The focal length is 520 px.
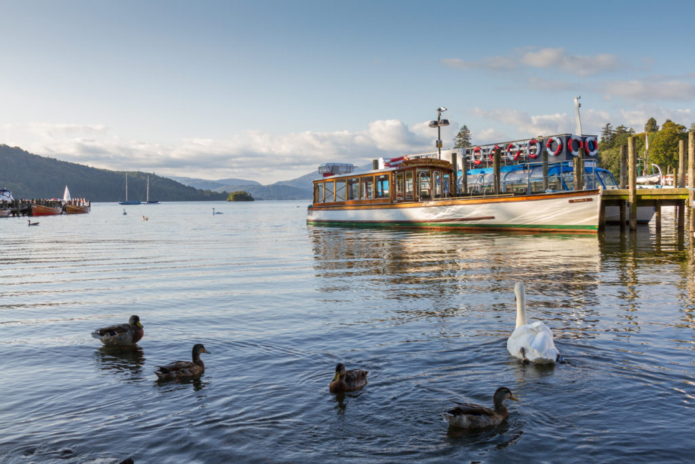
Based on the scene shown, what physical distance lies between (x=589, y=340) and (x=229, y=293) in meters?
9.33

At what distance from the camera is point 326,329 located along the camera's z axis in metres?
10.0

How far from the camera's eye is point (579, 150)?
43.6 meters

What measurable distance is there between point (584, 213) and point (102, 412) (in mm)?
27973

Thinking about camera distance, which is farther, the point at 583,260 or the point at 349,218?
the point at 349,218

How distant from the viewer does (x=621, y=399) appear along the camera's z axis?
6.26 meters

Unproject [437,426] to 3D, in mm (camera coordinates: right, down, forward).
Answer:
(984, 2131, 5691)

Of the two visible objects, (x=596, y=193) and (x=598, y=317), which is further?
(x=596, y=193)

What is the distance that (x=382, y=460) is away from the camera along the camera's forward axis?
501 centimetres

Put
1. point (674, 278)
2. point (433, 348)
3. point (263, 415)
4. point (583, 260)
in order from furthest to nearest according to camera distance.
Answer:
1. point (583, 260)
2. point (674, 278)
3. point (433, 348)
4. point (263, 415)

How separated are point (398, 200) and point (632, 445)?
33847 mm

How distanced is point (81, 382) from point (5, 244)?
31649 millimetres

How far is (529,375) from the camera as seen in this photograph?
711 cm

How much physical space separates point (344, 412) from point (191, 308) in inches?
284

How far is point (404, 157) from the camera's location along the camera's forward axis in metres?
56.7

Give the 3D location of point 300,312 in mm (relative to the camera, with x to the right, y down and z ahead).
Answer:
(-1056, 1807, 11641)

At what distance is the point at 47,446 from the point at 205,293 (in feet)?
29.8

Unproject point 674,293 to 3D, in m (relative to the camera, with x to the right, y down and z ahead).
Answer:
(7.84, 1.47, 12.48)

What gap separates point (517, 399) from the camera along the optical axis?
6129mm

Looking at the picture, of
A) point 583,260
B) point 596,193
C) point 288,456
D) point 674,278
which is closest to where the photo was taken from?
point 288,456

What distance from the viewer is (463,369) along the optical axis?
741cm

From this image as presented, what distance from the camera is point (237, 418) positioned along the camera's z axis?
5980mm

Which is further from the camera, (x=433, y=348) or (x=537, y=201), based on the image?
(x=537, y=201)
